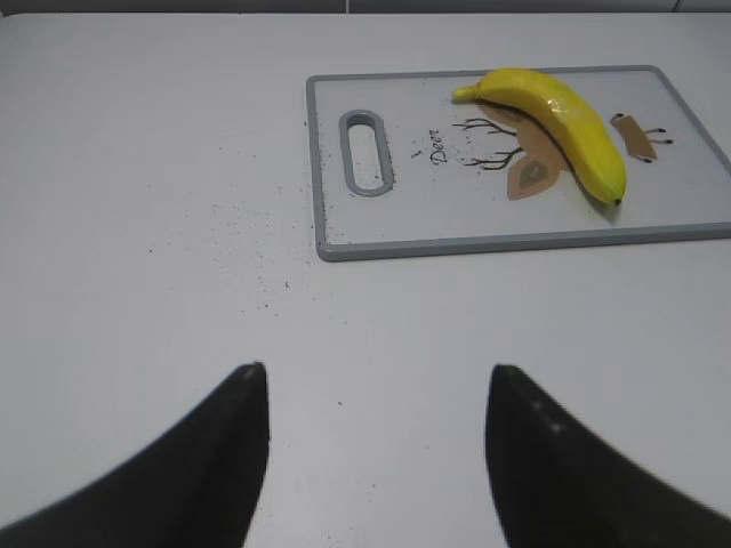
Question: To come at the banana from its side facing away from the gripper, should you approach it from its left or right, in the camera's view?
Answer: right

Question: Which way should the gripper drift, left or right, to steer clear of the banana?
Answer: left

